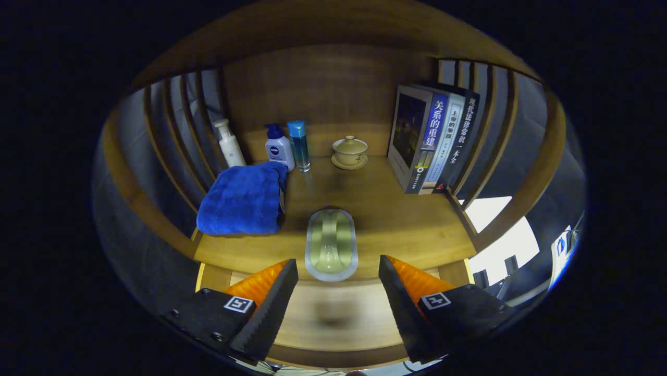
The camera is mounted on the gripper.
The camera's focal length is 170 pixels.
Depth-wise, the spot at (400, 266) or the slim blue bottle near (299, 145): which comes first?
The spot at (400, 266).

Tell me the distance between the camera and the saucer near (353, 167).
38.9 centimeters.

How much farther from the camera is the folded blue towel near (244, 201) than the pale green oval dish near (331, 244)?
5.3 centimeters.

